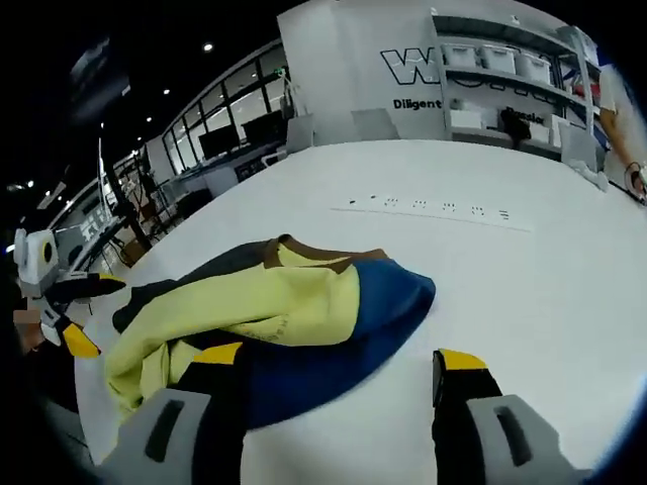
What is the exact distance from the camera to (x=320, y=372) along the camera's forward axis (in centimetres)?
11.9

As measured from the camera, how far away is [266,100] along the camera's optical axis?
275.7cm

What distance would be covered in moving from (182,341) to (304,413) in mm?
92

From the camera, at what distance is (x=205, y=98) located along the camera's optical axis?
3033 mm

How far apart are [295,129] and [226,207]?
174.1 cm

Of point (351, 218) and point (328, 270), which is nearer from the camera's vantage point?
point (328, 270)

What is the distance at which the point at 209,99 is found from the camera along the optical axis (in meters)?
3.031

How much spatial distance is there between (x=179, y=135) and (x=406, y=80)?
559.8cm

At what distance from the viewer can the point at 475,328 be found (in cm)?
12.4

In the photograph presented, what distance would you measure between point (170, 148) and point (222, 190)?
15.930 feet

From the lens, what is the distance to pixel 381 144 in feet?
2.272

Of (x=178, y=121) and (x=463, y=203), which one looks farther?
(x=178, y=121)

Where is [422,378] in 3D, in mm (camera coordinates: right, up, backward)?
(54, -79, -109)

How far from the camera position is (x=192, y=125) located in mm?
3611

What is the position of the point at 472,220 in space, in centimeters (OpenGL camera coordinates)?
(17.2, 4.1, -22.7)

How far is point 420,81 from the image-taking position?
1575 millimetres

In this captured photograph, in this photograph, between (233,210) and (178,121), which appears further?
(178,121)

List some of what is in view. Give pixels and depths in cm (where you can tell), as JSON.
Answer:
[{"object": "garment", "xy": [273, 302], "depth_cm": 13.3}, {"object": "table", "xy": [526, 293]}, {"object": "blue panel", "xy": [373, 302], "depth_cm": 13.6}]
